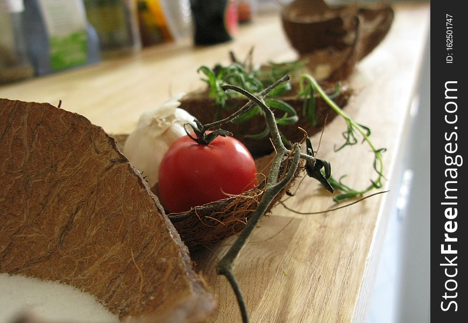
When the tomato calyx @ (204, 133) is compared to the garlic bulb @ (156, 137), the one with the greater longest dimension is the garlic bulb.
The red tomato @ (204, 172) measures two inches across.
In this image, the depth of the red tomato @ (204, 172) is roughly seventeen inches.
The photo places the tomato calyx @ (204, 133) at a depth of eighteen inches.
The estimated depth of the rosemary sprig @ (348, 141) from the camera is twenty-two inches.
